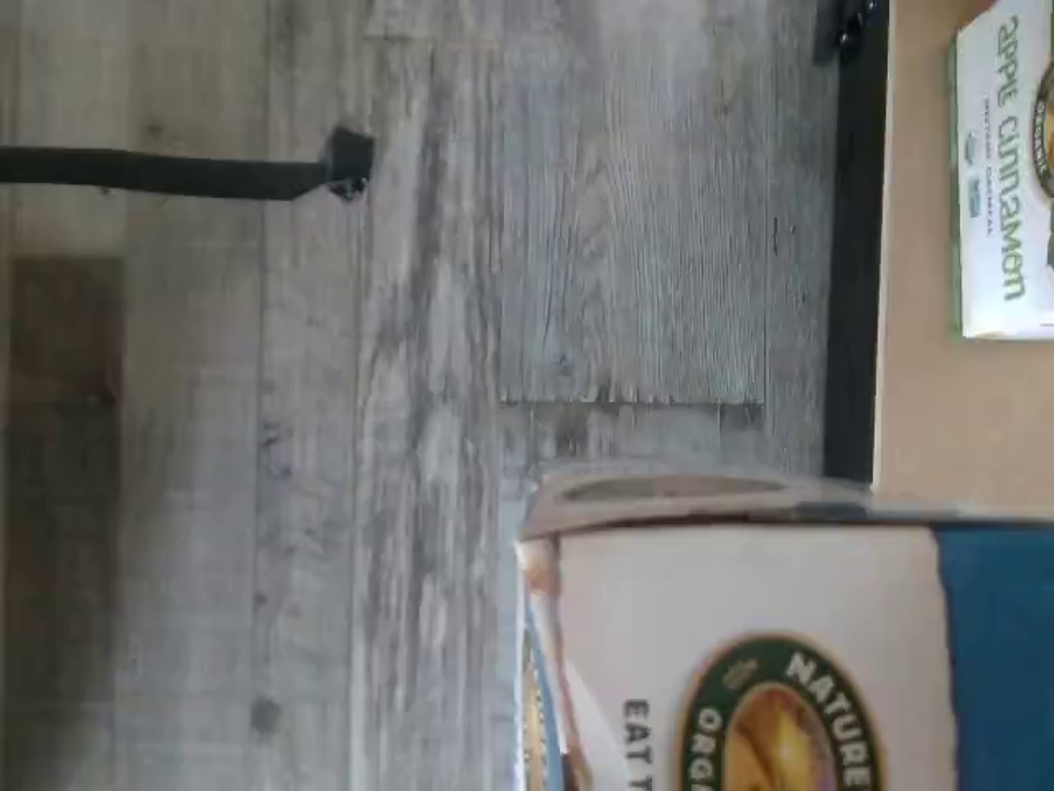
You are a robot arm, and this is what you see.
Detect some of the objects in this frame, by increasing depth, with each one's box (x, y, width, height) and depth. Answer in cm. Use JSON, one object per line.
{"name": "black metal leg", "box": [823, 23, 65, 460], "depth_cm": 45.2}
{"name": "black metal leg", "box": [0, 127, 374, 74], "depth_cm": 49.2}

